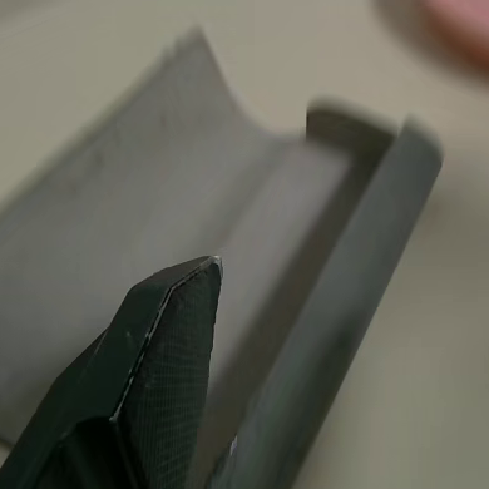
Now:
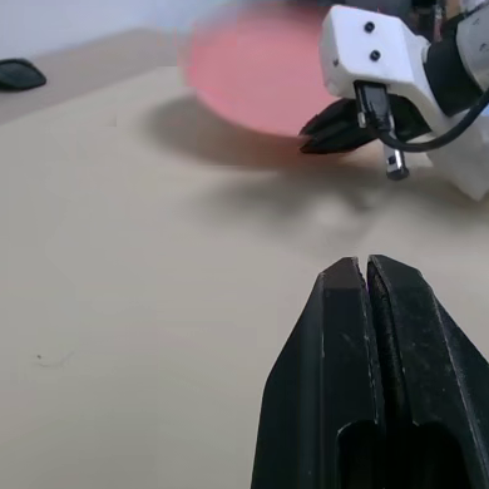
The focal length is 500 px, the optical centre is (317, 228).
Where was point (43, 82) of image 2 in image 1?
out of view
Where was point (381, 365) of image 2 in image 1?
on the gripper
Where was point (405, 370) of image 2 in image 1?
on the gripper
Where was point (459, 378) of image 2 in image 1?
on the gripper
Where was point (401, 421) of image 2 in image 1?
on the gripper
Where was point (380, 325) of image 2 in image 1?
on the gripper
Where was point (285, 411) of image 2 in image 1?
on the gripper
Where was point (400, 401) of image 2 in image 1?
on the gripper
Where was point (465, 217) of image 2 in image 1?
out of view
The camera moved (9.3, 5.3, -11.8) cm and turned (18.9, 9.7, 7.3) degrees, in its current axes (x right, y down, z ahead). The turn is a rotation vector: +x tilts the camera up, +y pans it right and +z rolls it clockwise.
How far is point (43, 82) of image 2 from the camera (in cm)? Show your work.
Match in image 1: out of view, so can't triangulate
Depth ~ 56.6 cm
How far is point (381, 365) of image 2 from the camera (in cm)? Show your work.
Match in image 1: it moves with the camera, so can't triangulate
Depth ~ 6.8 cm
